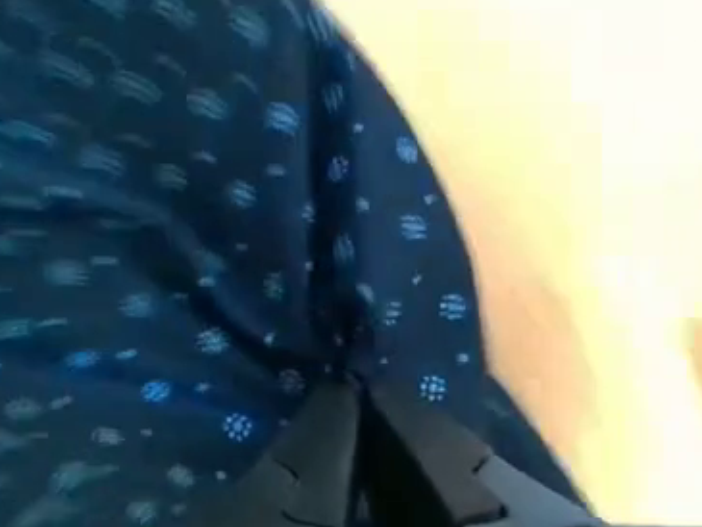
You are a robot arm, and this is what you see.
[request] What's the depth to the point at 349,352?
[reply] The camera depth at the point at 349,352 is 11.7 centimeters.
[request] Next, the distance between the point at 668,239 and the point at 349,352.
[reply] The distance from the point at 668,239 to the point at 349,352 is 7.8 centimeters.
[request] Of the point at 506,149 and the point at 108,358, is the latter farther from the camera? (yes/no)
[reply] no
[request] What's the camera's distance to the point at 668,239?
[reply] The point at 668,239 has a depth from the camera of 14.3 centimeters.
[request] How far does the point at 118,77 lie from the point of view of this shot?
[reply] The point at 118,77 is at a depth of 11.7 centimeters.
